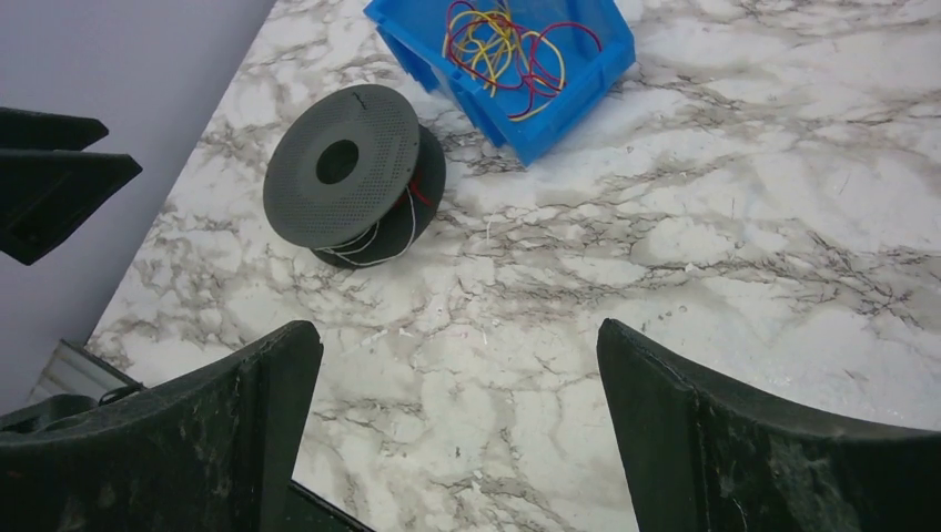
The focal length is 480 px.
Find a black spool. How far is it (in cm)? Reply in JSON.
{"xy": [354, 176], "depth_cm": 49.8}
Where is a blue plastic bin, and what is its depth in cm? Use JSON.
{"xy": [492, 110], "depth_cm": 42.9}
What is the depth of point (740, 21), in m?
0.47
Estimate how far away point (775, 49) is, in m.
0.45
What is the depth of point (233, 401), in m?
0.10
